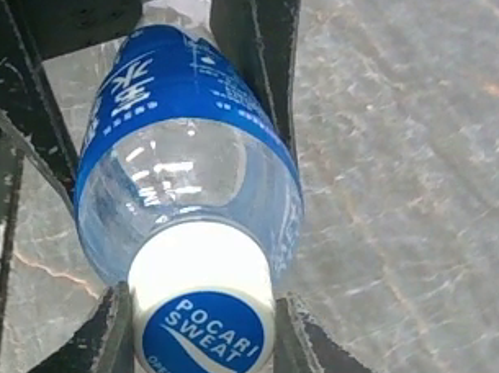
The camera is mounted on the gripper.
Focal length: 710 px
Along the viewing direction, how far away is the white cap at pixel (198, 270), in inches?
That's 5.4in.
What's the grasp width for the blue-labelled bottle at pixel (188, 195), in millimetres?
Somewhere near 55mm.
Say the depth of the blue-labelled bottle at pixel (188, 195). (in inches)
Roughly 6.2in.
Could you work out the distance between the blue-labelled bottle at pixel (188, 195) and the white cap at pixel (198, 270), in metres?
Around 0.026m, point to point.
